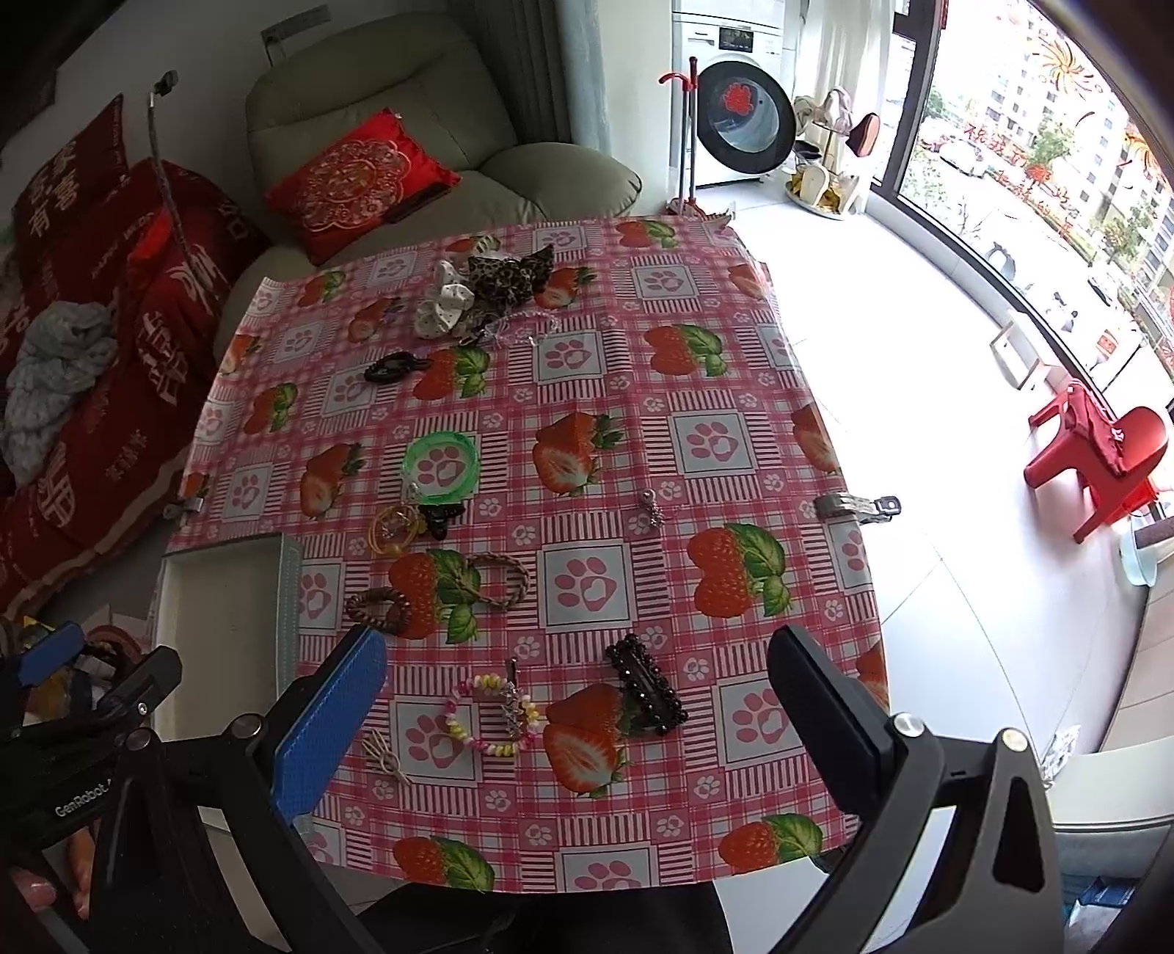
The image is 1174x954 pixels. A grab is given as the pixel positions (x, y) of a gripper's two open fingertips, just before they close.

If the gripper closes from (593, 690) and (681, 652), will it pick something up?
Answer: Yes

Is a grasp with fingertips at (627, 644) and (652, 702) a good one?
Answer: No

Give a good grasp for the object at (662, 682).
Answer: [[612, 687], [667, 660]]

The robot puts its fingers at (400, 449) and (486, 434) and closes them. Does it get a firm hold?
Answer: No

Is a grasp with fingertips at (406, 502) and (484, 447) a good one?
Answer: Yes

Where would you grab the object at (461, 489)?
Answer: [[398, 486], [489, 468]]

